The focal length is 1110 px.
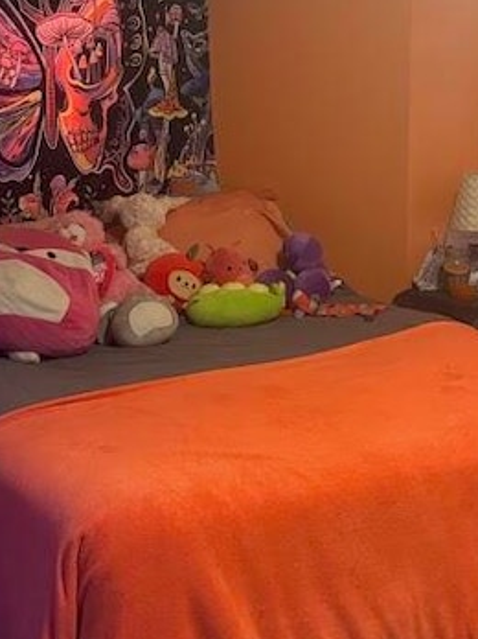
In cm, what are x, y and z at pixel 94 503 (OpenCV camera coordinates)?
(-26, 33, 201)

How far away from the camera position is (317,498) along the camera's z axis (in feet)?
6.90

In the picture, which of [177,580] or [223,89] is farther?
[223,89]

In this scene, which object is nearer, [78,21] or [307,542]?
[307,542]

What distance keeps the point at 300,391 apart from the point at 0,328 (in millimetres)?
877

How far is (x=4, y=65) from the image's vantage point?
373 cm

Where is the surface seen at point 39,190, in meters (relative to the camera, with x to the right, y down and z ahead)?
(-0.71, -0.46, 3.90)

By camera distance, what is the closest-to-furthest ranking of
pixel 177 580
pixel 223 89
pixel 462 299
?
pixel 177 580 → pixel 462 299 → pixel 223 89

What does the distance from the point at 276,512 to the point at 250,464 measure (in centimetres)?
12

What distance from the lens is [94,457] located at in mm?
2180

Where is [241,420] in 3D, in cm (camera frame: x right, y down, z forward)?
(0, 21, 238)

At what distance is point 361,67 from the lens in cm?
376

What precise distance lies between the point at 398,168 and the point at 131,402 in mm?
1573

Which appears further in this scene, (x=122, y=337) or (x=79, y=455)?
(x=122, y=337)

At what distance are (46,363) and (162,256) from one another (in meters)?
0.73

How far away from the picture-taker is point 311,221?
4108mm

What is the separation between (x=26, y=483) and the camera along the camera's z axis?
218 centimetres

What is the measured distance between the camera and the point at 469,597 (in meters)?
2.23

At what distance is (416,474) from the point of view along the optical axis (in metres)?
2.20

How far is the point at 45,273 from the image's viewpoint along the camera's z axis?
3.07m

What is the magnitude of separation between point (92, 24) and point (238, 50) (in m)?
0.59

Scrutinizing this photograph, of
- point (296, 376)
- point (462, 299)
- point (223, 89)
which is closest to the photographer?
point (296, 376)

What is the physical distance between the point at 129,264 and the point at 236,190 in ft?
2.18
